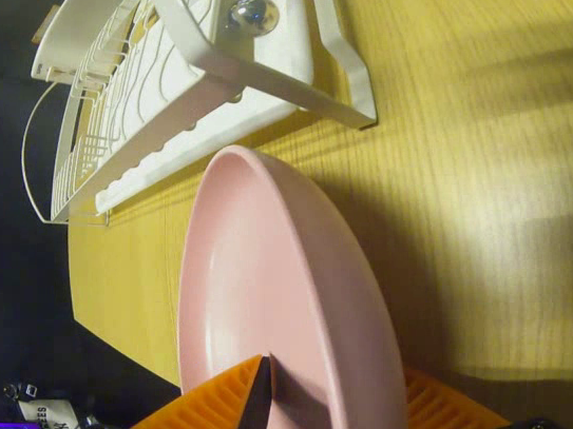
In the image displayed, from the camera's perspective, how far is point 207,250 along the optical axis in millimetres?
213

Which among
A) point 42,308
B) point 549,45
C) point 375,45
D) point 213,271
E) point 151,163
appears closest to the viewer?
point 549,45

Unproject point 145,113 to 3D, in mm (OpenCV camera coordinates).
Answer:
(-142, -115, 311)

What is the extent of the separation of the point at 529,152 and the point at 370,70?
0.087 metres

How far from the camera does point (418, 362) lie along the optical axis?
12.1 cm

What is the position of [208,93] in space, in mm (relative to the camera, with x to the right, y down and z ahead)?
(-25, -43, 101)

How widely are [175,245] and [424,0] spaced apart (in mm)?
255

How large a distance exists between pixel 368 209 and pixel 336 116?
0.047 m

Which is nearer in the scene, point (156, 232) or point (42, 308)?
point (156, 232)

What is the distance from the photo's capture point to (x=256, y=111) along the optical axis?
0.176 meters

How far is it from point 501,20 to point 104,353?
1229 mm

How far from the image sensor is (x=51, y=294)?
855 millimetres

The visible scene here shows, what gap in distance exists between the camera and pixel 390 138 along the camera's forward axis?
5.48 inches

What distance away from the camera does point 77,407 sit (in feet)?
2.637

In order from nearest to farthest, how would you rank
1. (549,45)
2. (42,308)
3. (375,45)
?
(549,45), (375,45), (42,308)

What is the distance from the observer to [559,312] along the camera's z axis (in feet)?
0.276

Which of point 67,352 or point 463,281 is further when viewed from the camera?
point 67,352

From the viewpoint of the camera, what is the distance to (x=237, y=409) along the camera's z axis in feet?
0.325

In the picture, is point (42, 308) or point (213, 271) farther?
point (42, 308)

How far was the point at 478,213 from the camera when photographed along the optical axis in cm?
11.0

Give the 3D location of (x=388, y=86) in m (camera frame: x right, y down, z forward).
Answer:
(0.045, -0.067, 0.141)

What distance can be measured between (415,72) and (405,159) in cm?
4.6

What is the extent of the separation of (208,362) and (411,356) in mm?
146
